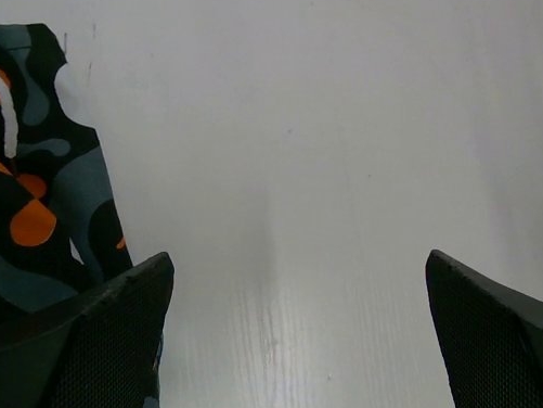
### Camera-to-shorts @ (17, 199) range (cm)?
16

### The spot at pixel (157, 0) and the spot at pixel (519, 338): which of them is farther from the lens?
spot at pixel (157, 0)

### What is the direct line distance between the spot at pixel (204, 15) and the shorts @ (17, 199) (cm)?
19

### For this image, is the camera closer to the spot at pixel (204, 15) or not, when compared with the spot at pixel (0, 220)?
no

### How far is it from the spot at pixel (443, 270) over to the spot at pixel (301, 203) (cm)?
16

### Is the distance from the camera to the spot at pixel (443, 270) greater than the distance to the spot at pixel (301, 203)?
no

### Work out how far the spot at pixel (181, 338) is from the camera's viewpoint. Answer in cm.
23

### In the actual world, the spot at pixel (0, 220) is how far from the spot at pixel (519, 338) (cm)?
17

